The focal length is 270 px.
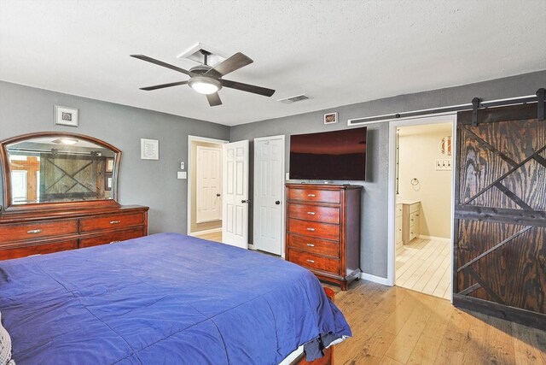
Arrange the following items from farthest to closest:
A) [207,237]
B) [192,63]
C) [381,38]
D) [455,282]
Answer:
[207,237], [455,282], [192,63], [381,38]

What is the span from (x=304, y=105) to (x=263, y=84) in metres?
1.06

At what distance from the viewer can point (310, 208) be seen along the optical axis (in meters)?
3.64

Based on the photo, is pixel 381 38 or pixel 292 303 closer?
pixel 292 303

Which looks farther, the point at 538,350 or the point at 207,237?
the point at 207,237

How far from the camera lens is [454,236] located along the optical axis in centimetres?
297

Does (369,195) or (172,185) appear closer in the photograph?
(369,195)

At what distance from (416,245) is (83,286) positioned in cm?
558

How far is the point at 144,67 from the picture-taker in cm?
258

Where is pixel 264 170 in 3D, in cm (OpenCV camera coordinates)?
(-16, -21, 489)

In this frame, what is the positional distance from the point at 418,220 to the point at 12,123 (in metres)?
6.98

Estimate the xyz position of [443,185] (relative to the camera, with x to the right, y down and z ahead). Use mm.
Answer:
(3576, 72, 5723)

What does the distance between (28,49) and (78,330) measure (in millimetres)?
2431

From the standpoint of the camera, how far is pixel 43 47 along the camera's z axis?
2.22 metres

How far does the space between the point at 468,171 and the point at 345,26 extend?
2076mm

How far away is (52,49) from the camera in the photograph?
2254mm

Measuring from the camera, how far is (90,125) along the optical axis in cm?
365

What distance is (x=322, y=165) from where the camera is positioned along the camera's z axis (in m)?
3.97

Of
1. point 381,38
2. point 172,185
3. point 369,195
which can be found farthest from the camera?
point 172,185

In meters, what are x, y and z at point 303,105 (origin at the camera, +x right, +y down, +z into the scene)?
(0.44, -1.11, 3.93)

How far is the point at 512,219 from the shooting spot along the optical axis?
104 inches

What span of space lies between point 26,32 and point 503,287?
463 centimetres

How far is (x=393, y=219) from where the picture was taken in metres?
3.47
